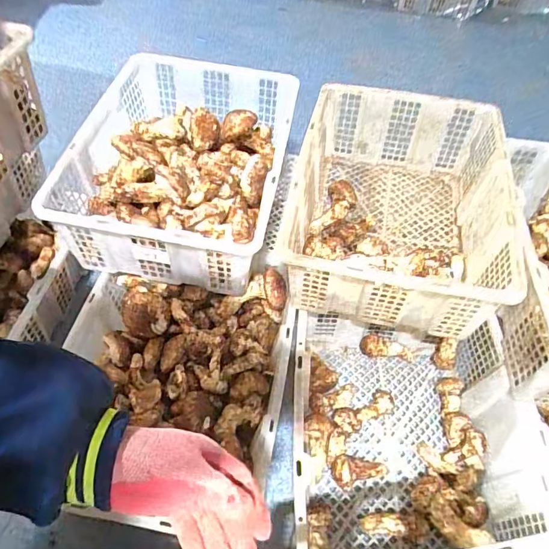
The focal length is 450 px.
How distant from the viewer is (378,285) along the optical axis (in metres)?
0.650

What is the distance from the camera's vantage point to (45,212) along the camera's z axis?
2.199 ft

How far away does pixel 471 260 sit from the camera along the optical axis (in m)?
0.791

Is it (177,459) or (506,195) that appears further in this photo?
(506,195)

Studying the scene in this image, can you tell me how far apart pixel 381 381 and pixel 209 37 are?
165.9cm

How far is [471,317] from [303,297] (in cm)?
25.8

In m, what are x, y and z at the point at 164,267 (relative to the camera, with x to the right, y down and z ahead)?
(-0.182, -0.011, 0.749)

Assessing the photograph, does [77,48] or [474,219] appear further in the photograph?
[77,48]

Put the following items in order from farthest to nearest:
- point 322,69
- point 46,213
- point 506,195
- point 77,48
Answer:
point 322,69
point 77,48
point 506,195
point 46,213

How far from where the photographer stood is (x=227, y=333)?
82.2 cm

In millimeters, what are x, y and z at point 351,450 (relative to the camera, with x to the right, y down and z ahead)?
(133, 305, 782)

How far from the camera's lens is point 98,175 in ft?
2.577

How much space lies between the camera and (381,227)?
0.903 m

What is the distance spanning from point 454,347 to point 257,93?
652 mm

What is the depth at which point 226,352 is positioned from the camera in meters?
0.789

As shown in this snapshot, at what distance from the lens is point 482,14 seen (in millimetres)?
1892

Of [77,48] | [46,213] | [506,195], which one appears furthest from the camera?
[77,48]

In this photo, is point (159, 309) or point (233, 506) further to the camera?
point (159, 309)

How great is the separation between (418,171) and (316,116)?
0.957 ft

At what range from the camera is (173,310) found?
2.539 ft

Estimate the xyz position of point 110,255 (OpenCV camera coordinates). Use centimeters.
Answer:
(-27.2, -3.1, 75.1)

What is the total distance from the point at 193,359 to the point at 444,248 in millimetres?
509

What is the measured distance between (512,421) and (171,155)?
728mm
